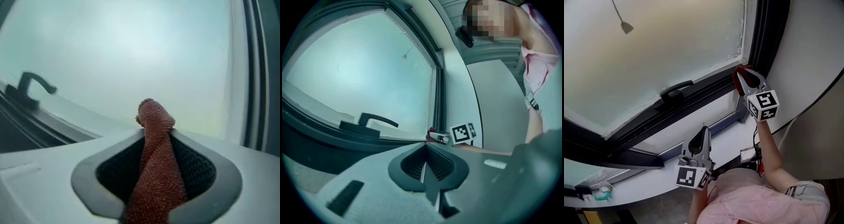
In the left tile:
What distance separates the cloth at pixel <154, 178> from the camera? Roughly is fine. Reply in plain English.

The cloth at pixel <154, 178> sits 9 centimetres from the camera.

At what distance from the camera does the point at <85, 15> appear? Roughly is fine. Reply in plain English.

The z-distance from the camera to the point at <85, 15> is 24 centimetres.

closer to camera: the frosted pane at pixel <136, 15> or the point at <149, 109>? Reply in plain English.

When the frosted pane at pixel <136, 15> and the point at <149, 109> are compared by distance to the camera, the closer is the point at <149, 109>.

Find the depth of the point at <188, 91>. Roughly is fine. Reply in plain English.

The camera sees the point at <188, 91> at a depth of 20 centimetres.

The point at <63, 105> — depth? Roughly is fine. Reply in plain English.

The point at <63, 105> appears at a camera distance of 25 centimetres.

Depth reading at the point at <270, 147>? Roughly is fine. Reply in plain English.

The point at <270, 147> sits 10 centimetres from the camera.

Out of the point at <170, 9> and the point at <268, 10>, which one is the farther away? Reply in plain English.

From the camera's viewpoint, the farther of the point at <170, 9> and the point at <268, 10> is the point at <170, 9>.

